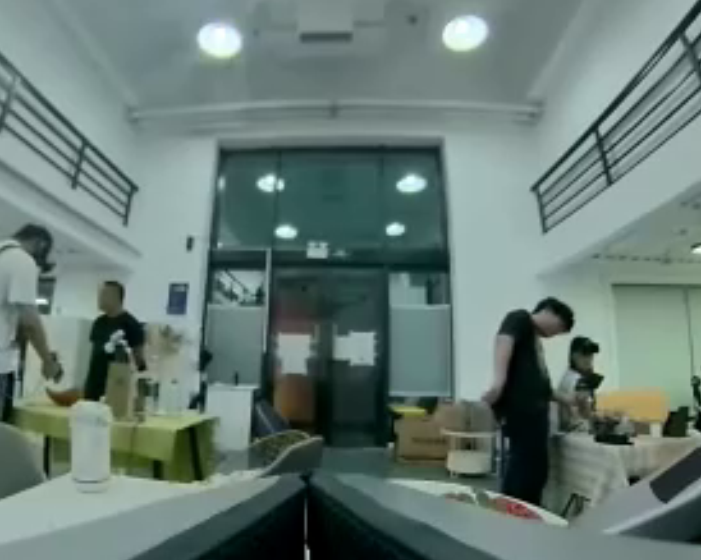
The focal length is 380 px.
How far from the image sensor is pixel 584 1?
3984 millimetres

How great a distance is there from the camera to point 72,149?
3.956m

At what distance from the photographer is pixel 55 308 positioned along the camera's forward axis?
4.932 m

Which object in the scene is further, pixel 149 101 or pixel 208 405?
pixel 149 101

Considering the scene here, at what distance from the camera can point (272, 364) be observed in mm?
5414

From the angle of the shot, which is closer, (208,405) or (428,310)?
(208,405)

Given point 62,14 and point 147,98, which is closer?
point 62,14

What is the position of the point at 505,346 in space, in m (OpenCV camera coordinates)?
(0.936, 0.396, 2.284)

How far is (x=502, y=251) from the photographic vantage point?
568.8 cm

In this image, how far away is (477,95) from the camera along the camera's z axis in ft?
19.338

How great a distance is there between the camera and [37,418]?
1.522 metres

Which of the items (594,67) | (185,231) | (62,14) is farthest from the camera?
(185,231)

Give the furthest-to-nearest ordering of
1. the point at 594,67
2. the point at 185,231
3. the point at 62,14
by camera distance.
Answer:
1. the point at 185,231
2. the point at 594,67
3. the point at 62,14

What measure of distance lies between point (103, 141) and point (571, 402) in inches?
244.34

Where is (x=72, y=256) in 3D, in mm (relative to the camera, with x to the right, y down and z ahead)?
(-4035, -352, 4791)

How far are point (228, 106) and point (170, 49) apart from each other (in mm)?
1230

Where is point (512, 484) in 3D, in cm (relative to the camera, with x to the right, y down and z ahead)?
(102.8, 124.9, 218.7)

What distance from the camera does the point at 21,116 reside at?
10.091 ft

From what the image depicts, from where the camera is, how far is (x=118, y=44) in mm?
4374

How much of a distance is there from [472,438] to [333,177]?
4270mm

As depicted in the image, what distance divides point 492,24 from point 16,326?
19.604 ft

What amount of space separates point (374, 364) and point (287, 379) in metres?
1.266

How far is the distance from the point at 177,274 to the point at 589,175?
5.744m
